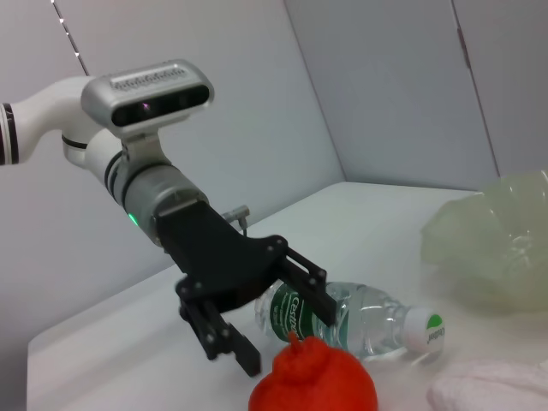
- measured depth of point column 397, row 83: 29.2 inches
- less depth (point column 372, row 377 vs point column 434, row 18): Point column 372, row 377
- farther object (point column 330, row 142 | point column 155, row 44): Point column 330, row 142
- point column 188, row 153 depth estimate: 35.3 inches
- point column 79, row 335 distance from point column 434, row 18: 24.8 inches
